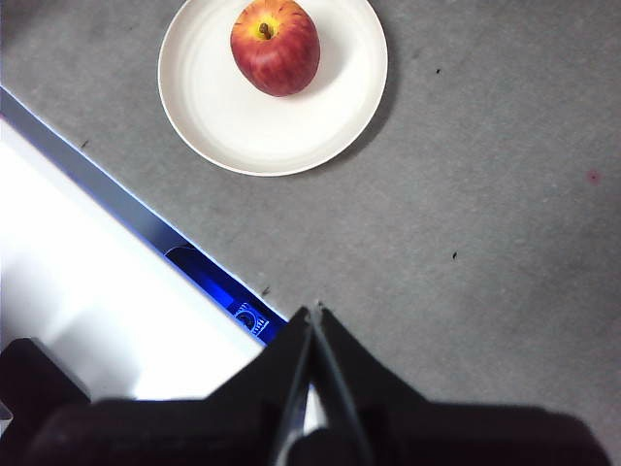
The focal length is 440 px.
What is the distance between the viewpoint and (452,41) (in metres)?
0.396

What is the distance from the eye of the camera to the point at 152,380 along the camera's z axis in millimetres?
367

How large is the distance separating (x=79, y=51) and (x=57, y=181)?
0.130 metres

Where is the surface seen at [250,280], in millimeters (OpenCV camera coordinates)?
(-58, 42, 375)

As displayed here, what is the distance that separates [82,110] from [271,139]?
0.182 meters

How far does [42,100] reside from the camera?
0.418 m

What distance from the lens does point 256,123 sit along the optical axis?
0.396 meters

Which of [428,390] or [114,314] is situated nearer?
[428,390]

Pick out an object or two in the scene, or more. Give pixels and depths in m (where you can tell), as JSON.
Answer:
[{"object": "apple", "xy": [277, 46], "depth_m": 0.336}, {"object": "plate", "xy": [224, 116], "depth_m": 0.398}, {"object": "blue strip", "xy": [219, 282]}]

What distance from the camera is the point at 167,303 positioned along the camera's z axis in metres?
0.376

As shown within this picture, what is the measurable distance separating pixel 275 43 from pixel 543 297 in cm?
29.3

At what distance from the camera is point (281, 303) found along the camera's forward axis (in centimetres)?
37.0

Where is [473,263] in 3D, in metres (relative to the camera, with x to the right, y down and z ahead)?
(0.129, 0.026, 0.363)

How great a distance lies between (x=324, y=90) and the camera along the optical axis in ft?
1.301

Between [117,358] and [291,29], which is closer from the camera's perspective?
[291,29]

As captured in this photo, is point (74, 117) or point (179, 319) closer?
point (179, 319)

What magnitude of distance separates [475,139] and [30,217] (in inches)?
15.85

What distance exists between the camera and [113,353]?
0.372 meters
